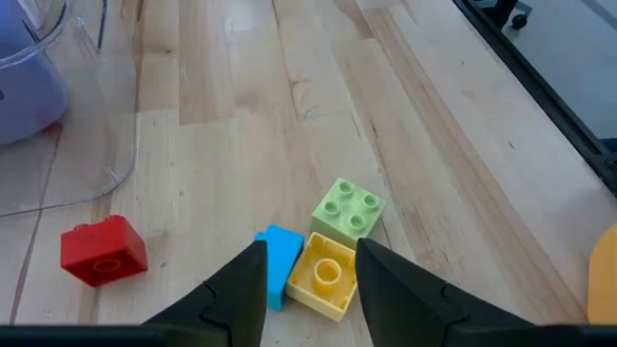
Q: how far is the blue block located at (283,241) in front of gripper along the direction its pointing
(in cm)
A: about 5.4 cm
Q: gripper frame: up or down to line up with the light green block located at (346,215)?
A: down
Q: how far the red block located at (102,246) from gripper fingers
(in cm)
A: about 11.6 cm
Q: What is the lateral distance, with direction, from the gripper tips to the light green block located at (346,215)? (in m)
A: right: 0.025 m
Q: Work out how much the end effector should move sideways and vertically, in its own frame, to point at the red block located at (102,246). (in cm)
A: left: 9.9 cm, down: 2.7 cm
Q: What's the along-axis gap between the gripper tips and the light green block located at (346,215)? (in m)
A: about 0.077 m
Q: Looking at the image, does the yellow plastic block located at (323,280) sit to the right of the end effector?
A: yes
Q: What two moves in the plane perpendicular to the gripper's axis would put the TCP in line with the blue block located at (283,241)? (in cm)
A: left: 1.0 cm, down: 2.4 cm
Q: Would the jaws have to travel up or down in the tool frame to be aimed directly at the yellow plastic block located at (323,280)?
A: down
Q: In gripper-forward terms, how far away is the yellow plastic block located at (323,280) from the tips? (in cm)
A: about 5.2 cm
